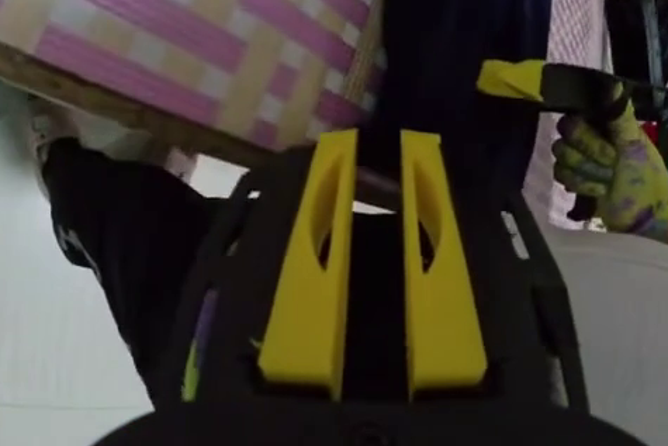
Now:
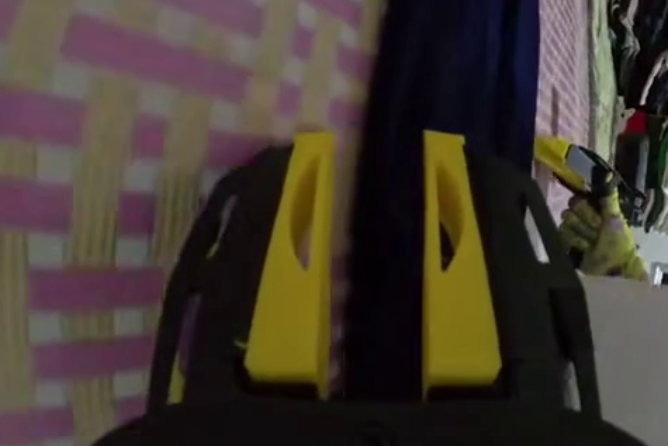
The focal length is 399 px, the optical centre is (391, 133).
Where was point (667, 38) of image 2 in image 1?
out of view
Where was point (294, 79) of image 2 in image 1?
out of view
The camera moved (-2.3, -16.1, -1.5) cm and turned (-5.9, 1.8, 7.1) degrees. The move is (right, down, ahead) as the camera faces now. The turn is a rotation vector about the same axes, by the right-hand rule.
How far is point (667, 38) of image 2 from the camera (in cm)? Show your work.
In image 1: out of view, so can't triangulate
Depth by eye ≈ 98.0 cm
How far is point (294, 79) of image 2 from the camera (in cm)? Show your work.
In image 1: out of view, so can't triangulate
Depth by eye ≈ 16.3 cm
